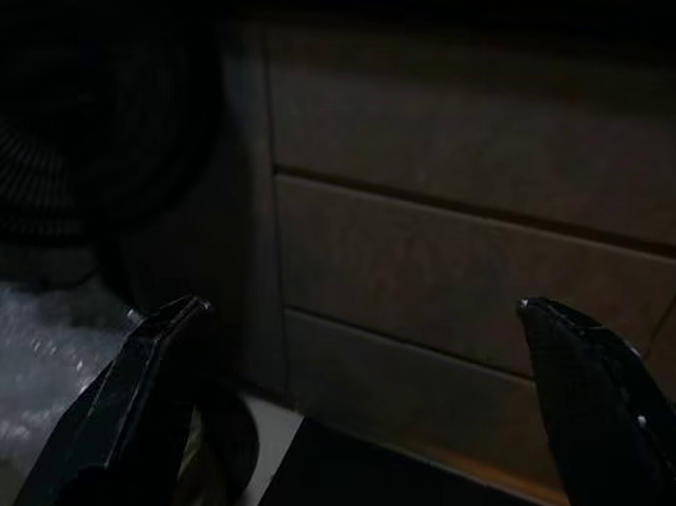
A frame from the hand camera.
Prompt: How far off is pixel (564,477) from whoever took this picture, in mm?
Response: It's about 90 mm away.

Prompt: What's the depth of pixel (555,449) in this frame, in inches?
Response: It's about 3.7 in away.

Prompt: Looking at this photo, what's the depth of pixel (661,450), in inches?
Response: Pixel (661,450) sits about 2.7 in away.

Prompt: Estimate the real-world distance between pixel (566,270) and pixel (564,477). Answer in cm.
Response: About 50.7 cm apart.

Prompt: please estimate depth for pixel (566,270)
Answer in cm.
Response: Estimated at 55.4 cm.

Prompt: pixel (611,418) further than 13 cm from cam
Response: No.

